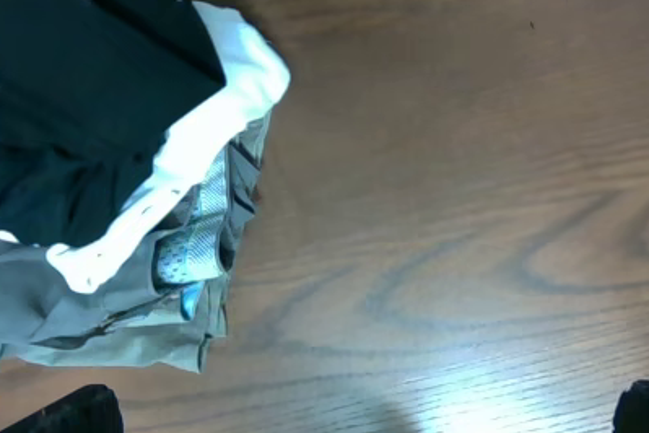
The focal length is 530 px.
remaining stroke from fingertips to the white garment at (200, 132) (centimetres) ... 27
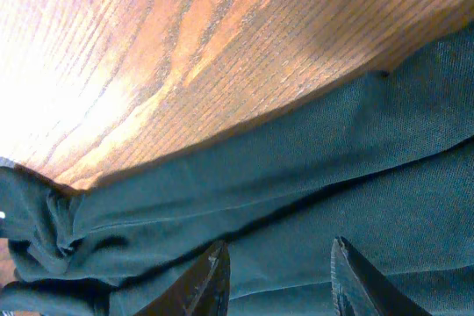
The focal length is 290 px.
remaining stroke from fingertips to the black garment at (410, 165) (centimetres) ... 7
